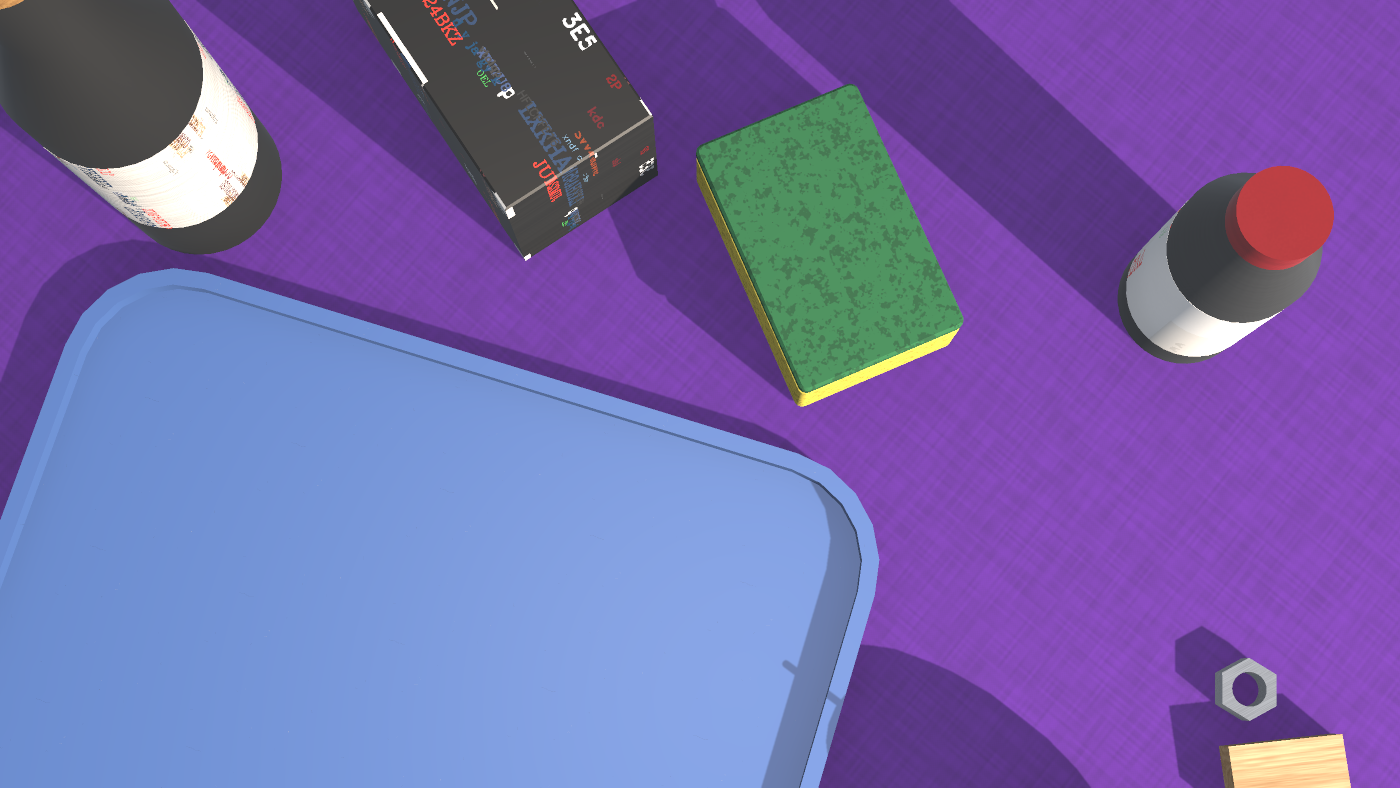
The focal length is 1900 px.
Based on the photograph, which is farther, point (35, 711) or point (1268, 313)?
point (35, 711)

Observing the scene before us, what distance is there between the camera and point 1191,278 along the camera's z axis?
2.029ft

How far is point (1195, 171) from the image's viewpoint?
2.355ft

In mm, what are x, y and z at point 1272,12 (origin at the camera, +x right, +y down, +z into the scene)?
(219, -146, 728)

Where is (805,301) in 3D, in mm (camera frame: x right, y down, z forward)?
(37, -33, 671)

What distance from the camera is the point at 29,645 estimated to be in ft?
2.252

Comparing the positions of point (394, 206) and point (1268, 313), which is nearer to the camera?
point (1268, 313)

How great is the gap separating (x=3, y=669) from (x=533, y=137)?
0.273 metres

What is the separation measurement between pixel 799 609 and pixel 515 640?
103mm

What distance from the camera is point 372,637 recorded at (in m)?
0.687

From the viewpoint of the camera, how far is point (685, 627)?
68.7 centimetres

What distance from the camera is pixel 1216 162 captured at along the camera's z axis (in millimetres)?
718

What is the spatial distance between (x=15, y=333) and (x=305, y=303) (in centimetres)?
11.1

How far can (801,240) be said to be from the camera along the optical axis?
67.5cm

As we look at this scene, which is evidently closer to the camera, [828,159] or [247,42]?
[828,159]

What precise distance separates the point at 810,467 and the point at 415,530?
0.478 ft

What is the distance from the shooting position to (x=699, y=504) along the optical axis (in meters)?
0.694
